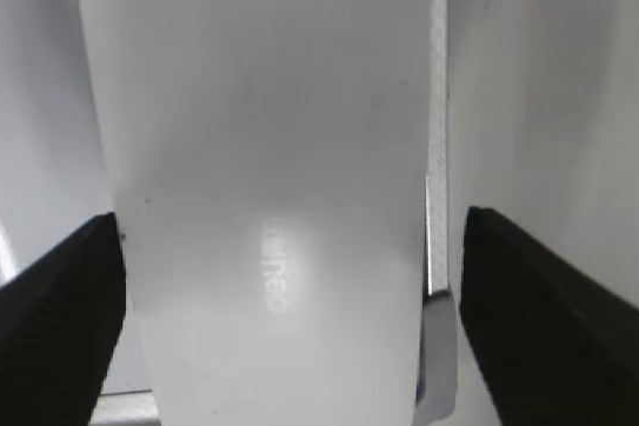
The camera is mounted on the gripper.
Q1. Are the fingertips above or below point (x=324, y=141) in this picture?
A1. Below

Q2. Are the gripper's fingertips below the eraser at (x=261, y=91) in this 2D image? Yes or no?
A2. Yes

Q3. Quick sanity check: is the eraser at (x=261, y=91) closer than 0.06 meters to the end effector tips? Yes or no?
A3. Yes

